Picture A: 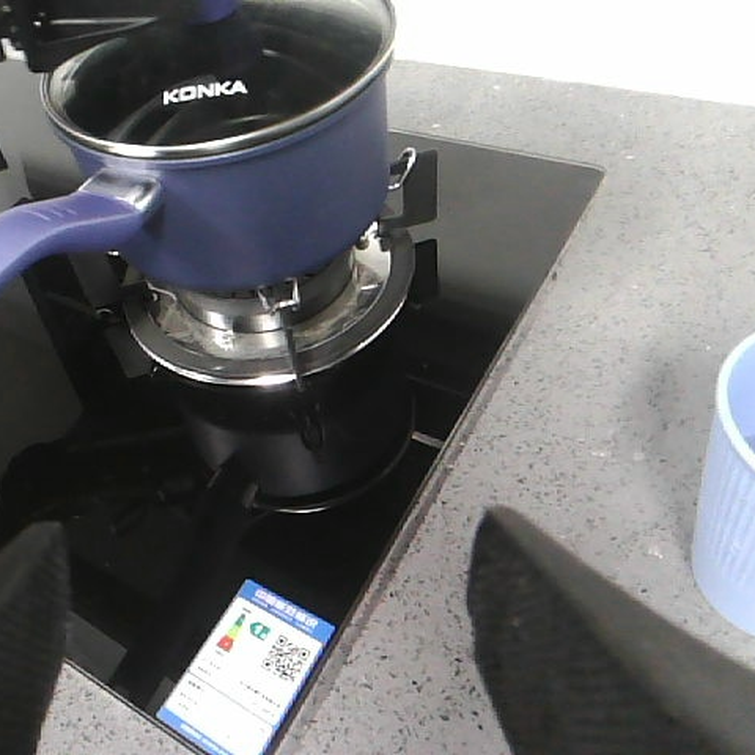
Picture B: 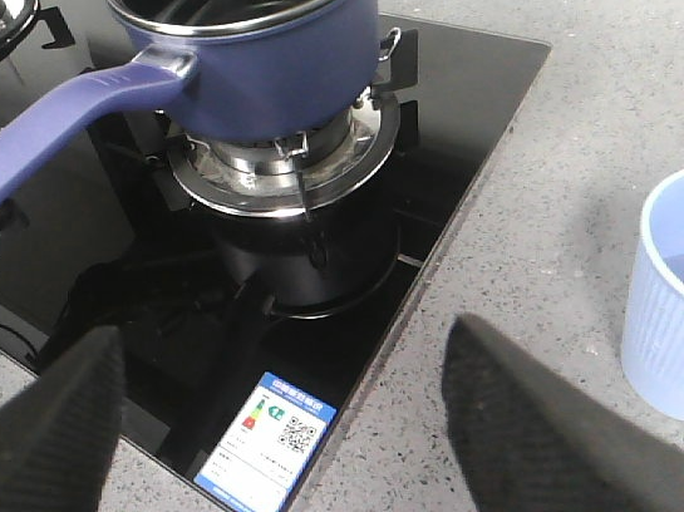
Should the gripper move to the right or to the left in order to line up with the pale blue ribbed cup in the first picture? right
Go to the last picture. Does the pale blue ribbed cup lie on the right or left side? right
